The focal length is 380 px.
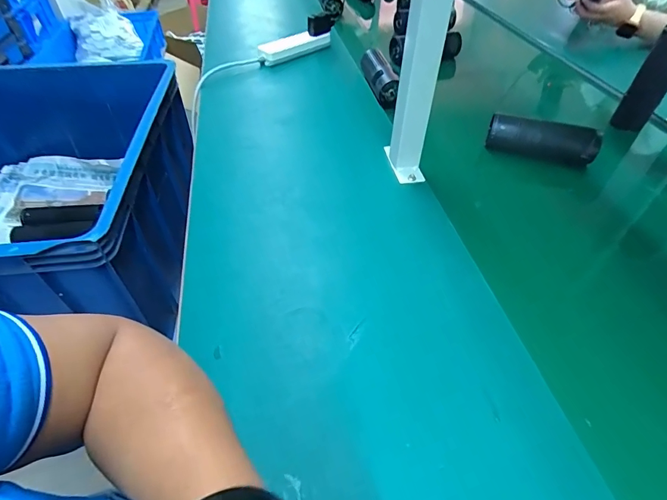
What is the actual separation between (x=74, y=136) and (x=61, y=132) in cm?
2.8

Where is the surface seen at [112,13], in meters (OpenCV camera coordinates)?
(-0.865, -0.926, 1.481)

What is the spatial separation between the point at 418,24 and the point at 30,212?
0.886 m

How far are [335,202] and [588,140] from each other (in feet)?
1.347

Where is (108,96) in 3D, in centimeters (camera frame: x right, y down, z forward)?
(-52.1, -35.6, 87.4)

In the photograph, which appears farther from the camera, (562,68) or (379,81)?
(562,68)

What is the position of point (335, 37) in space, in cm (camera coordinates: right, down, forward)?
(0.5, -51.5, 91.6)

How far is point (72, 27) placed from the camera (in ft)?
4.834

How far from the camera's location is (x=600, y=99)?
1.234 m

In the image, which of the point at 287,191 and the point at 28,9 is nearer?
the point at 287,191

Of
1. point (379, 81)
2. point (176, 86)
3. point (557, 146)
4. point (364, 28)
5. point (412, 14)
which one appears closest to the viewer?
point (412, 14)

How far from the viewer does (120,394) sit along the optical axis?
28.8cm

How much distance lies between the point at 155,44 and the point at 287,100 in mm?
1344

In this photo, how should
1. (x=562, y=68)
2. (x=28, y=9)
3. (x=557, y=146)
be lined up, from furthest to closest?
(x=28, y=9) > (x=562, y=68) > (x=557, y=146)

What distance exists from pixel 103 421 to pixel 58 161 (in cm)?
86.7

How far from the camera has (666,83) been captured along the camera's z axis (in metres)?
0.635

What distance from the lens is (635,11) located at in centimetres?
90.5

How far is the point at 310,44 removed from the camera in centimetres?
88.9

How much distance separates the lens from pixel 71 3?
1.475 meters

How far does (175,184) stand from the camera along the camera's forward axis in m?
0.831

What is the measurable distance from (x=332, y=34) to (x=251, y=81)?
250 millimetres

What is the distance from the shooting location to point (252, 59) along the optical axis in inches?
32.63

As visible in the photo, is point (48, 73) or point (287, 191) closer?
point (287, 191)
